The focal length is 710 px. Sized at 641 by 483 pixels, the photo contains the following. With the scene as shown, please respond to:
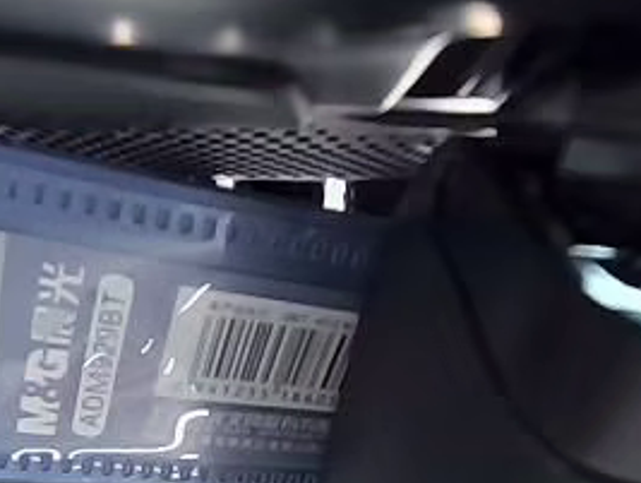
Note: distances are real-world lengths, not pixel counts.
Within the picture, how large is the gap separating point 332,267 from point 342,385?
1.2cm

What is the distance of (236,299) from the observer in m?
0.073

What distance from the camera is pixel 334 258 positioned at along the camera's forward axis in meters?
0.075

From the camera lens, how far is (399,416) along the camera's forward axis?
0.062 meters

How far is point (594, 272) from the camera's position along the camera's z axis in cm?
5.0

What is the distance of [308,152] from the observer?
0.067 meters

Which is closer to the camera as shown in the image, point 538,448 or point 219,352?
point 538,448

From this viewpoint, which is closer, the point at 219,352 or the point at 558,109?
the point at 558,109

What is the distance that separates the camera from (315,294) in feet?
0.247

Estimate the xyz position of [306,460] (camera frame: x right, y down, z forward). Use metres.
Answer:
(-0.002, 0.026, 0.083)

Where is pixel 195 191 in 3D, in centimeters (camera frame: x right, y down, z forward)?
(-1.2, -0.5, 6.8)

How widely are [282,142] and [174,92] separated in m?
0.012

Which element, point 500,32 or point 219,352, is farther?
point 219,352

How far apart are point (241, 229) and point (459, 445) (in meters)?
0.029

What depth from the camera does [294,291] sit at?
7.4cm

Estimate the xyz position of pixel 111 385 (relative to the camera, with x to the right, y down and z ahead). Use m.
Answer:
(-0.022, 0.015, 0.072)

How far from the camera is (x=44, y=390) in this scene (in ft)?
0.231

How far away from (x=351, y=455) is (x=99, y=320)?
28mm

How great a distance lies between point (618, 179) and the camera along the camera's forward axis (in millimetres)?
52
